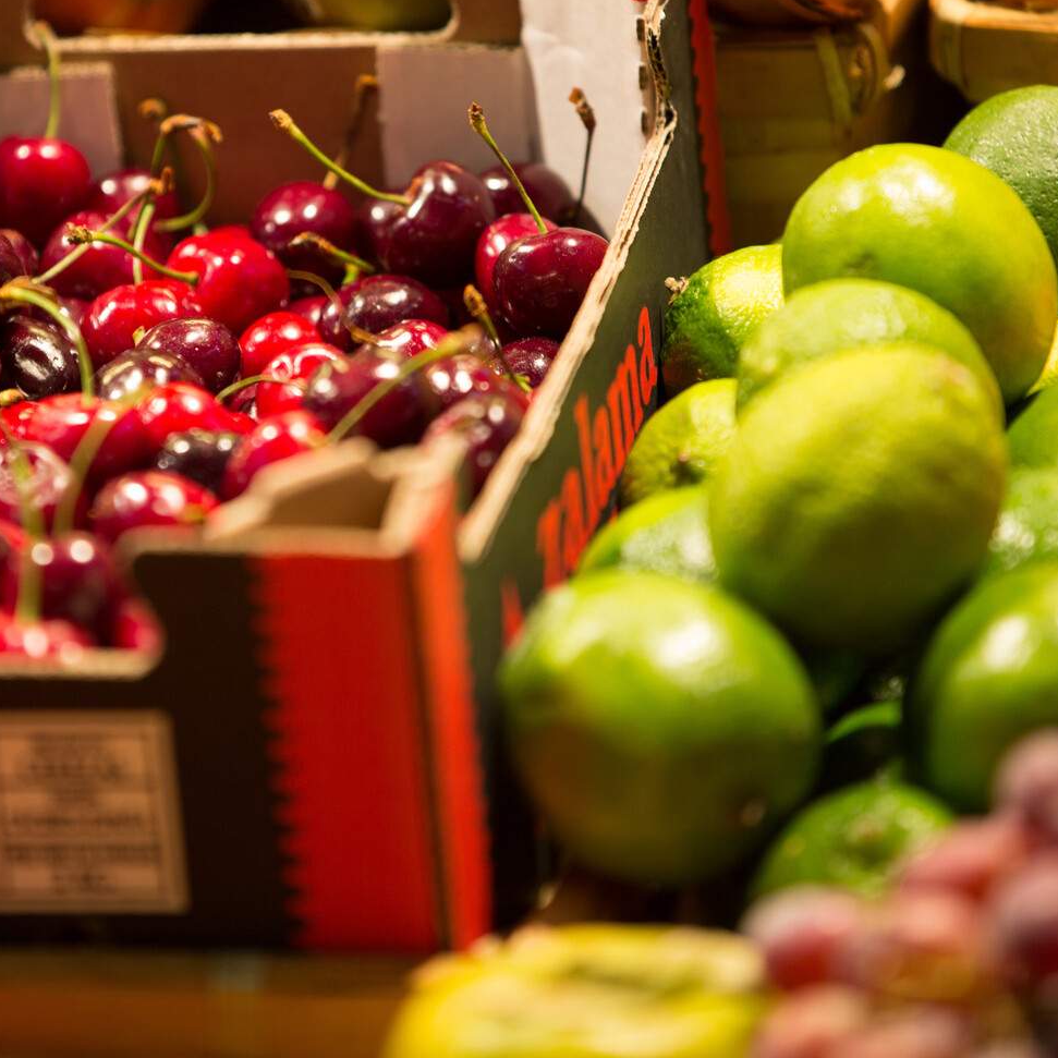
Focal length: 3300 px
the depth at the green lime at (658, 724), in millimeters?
570 mm.

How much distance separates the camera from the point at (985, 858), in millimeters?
514 mm.

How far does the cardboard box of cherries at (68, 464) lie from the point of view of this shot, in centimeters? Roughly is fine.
66 cm.

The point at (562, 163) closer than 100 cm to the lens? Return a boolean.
True

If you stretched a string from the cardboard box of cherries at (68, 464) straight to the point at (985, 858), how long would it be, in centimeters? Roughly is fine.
22 cm.

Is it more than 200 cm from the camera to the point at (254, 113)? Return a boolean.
False

